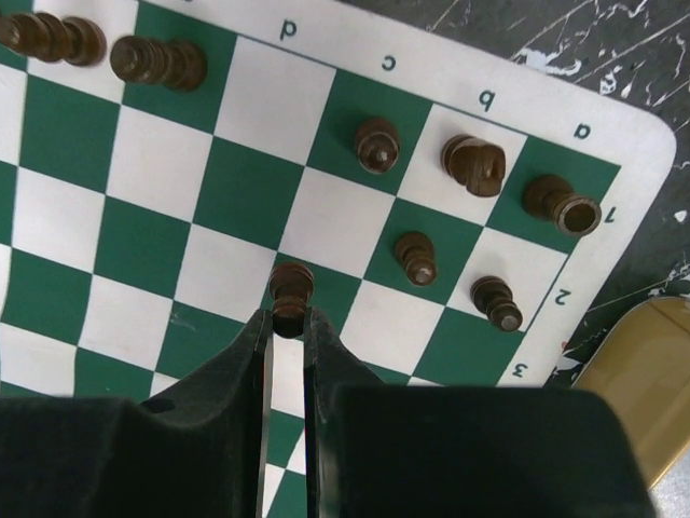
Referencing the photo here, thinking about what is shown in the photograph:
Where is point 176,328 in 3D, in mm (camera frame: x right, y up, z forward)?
(-76, -31, 204)

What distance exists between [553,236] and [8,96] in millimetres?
219

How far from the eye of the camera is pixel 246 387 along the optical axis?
84 mm

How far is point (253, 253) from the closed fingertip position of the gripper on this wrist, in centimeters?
5.2

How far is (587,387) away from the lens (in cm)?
20.3

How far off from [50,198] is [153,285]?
5.5 cm

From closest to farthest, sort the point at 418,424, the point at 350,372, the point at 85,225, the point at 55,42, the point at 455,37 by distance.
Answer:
the point at 418,424, the point at 350,372, the point at 55,42, the point at 455,37, the point at 85,225

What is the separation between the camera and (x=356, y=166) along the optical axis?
7.08 inches

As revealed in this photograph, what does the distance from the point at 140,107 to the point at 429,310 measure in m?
0.14

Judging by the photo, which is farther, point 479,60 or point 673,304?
point 673,304

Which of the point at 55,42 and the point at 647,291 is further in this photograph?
the point at 647,291

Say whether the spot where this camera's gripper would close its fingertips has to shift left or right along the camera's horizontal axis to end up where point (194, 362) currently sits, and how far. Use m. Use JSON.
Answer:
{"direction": "left", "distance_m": 0.051}

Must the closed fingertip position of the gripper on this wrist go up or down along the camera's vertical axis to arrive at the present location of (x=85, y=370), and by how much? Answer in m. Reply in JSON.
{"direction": "down", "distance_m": 0.034}

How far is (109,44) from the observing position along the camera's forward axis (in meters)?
0.16

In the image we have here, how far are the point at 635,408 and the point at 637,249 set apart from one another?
6.1 cm

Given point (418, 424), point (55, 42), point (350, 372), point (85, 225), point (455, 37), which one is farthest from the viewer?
point (85, 225)

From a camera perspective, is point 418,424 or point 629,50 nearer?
point 418,424

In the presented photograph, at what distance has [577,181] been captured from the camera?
181mm

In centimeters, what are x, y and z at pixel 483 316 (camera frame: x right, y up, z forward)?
(5.8, -2.4, 20.1)

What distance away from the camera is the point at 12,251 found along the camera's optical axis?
19.2cm

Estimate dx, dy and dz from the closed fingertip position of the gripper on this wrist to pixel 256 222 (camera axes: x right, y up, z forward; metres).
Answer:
(-0.018, 0.034, 0.039)

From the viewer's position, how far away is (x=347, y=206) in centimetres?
18.5

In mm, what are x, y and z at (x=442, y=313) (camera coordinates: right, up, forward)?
(41, -23, 201)

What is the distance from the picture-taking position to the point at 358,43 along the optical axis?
16.5 cm

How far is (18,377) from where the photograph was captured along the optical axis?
21.4cm

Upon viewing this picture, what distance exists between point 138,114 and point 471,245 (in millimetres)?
139

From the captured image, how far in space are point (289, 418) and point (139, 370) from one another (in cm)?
7.4
